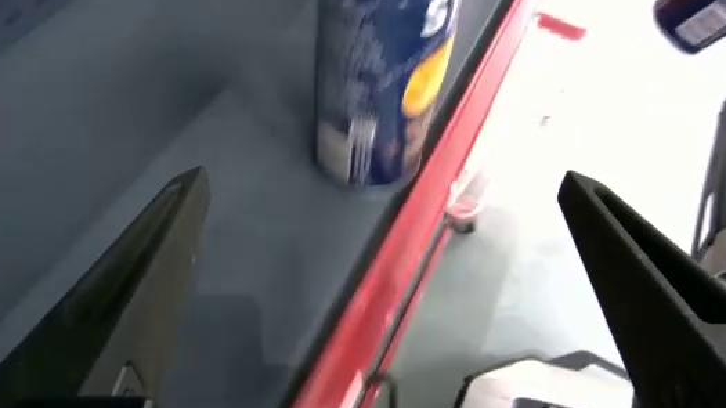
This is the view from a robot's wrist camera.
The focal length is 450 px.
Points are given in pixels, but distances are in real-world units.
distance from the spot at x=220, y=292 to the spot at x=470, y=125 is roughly 8 in
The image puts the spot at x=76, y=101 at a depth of 12 in.
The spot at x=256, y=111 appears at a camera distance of 12 in.
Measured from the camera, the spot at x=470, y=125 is 13 in away.
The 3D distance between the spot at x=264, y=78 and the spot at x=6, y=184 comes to 7 in.
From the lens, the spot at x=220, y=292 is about 9 in away.
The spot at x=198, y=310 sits 9 in from the camera.
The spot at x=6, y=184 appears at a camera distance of 11 in.
